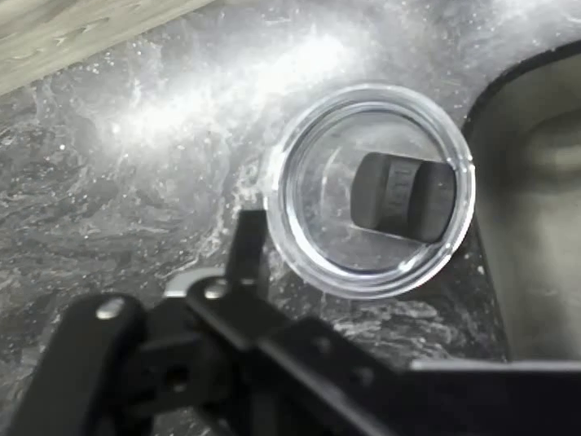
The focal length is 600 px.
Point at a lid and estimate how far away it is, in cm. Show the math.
Position in the image: (324, 191)
Endpoints: (370, 83), (370, 300)
Span in the image = 300 - 83 = 217 px
Real span ≈ 9.2 cm
Depth = focal length * real span / span in the image = 600 * 9.2 / 217 = 25.4 cm
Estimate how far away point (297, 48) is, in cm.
28.4
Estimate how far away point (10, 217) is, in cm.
34.8
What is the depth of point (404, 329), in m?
0.245
